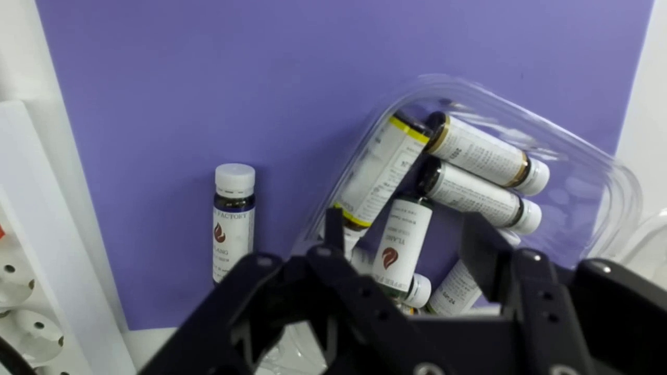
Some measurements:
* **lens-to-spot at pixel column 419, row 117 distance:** 22.4cm
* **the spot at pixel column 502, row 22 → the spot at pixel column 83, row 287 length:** 29.3cm
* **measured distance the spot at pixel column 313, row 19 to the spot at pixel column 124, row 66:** 10.4cm
